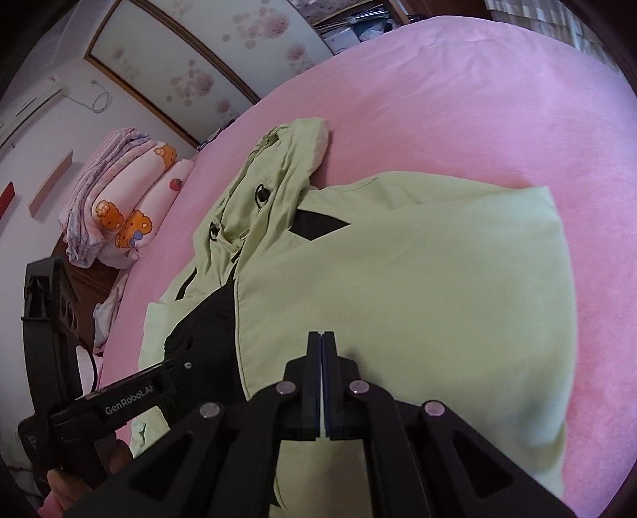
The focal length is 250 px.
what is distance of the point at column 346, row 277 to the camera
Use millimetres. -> 166 millimetres
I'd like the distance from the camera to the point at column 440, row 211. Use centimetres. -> 14.6 centimetres
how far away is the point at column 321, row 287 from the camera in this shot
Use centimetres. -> 17.6 centimetres
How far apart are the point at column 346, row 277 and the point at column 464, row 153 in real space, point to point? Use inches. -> 6.1 inches
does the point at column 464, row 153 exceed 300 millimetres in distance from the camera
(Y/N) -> N
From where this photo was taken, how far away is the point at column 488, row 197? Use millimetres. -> 131 millimetres
